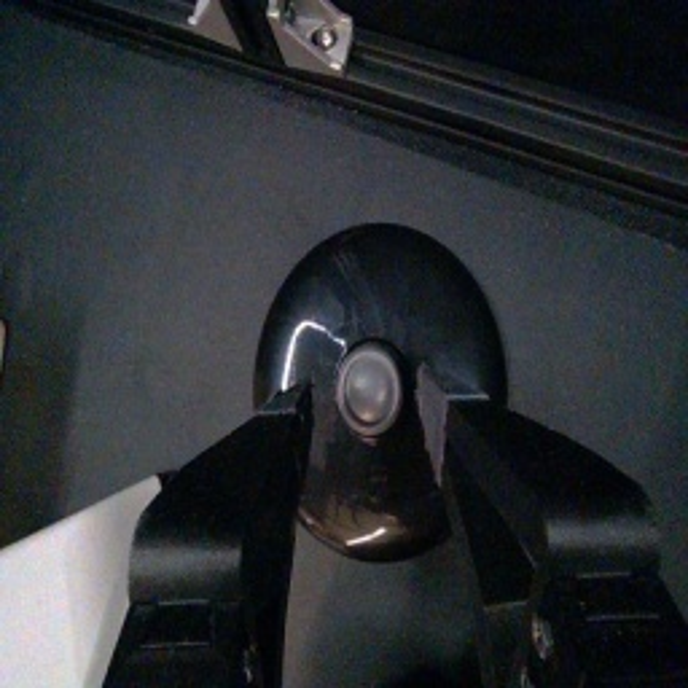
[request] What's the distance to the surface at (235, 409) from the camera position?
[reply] About 9.4 inches.
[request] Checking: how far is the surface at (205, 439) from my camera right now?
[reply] 9.5 inches or so.
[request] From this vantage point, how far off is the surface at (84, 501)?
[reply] The camera is 9.9 inches from the surface at (84, 501).
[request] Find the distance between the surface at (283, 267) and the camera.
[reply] Somewhere near 9.3 inches.
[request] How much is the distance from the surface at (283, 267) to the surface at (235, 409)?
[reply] approx 2.6 inches
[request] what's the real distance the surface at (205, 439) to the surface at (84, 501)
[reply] Looks like 3.3 inches.
